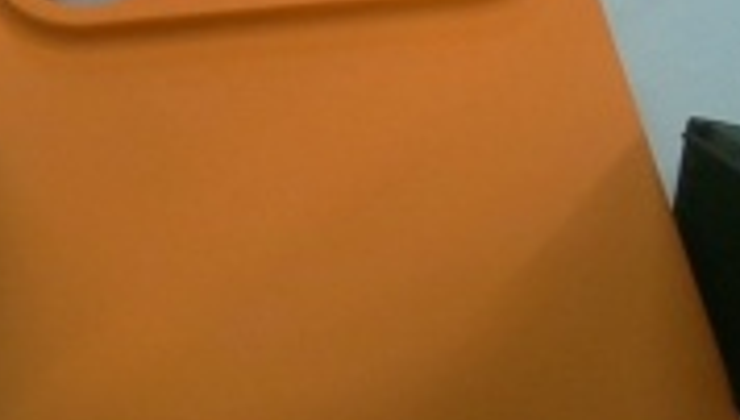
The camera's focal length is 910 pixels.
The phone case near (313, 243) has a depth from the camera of 84 millimeters.
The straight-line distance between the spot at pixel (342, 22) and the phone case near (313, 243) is 24 millimeters.
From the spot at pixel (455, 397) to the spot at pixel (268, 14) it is 41 millimeters.
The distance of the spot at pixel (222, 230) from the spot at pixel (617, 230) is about 37 millimeters.
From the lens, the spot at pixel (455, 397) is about 82 millimeters away.
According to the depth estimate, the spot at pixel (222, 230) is 83 millimeters from the camera.
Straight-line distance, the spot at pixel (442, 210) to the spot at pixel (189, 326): 26 millimeters.
